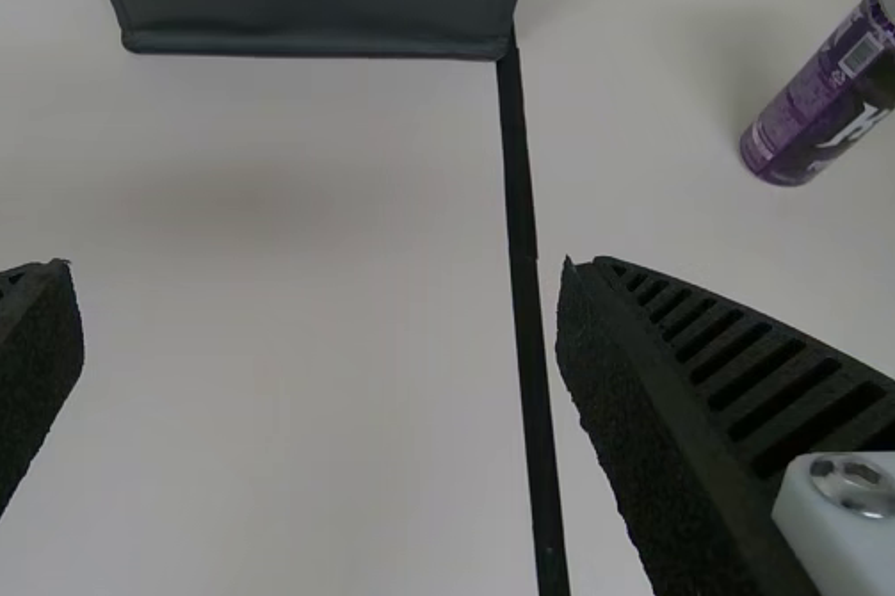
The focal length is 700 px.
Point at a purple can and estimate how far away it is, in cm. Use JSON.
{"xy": [840, 95], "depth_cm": 40.7}
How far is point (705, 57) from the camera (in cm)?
54.5
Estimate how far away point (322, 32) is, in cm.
52.3
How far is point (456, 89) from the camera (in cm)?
52.7
